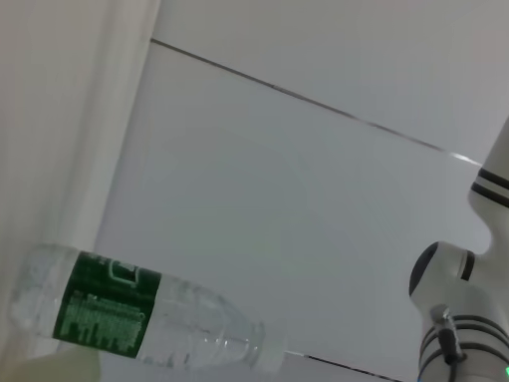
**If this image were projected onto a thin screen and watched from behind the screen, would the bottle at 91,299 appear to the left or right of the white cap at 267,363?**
Right

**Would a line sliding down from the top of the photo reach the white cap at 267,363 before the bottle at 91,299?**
No

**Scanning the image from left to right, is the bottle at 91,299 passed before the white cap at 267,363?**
Yes

